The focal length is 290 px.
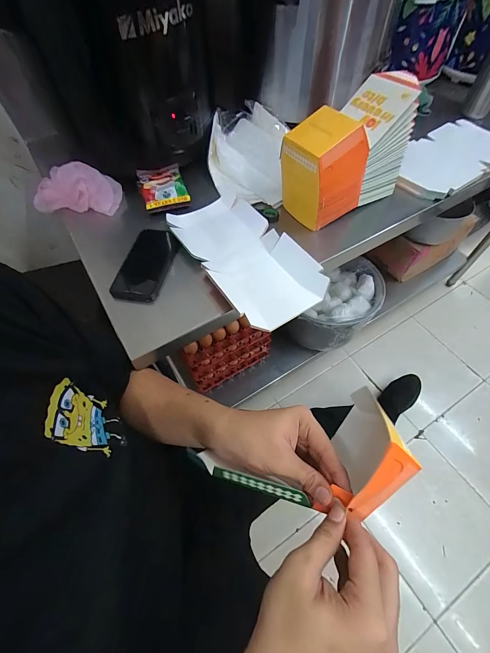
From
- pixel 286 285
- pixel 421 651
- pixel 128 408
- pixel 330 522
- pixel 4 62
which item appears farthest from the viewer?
pixel 421 651

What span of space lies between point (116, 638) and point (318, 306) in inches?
35.23

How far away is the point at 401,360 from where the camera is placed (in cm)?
126.3

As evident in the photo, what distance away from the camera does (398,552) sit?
88.8 centimetres

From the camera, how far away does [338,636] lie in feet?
0.608

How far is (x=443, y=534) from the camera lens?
36.01 inches

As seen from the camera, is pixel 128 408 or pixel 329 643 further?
pixel 128 408

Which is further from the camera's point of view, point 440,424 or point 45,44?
point 440,424

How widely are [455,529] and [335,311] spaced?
2.683 feet

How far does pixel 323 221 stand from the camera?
1.872 feet

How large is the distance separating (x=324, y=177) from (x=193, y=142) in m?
0.317

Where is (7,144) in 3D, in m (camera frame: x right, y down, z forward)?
(-0.623, -0.475, 0.790)

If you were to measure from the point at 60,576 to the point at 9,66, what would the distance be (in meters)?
0.971

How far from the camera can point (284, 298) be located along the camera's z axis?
47.9cm

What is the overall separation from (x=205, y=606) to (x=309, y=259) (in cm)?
52.2

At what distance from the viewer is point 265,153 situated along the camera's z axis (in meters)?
0.676

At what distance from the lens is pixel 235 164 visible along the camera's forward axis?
0.686 metres

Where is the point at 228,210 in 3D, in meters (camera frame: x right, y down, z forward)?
(-0.033, -0.239, 0.616)

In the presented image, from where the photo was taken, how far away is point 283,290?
0.491 m

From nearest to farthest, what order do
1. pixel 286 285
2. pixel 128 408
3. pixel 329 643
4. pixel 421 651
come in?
pixel 329 643
pixel 128 408
pixel 286 285
pixel 421 651

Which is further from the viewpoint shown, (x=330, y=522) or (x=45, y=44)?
(x=45, y=44)

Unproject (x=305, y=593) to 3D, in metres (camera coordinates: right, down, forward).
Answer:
(0.045, 0.199, 0.207)
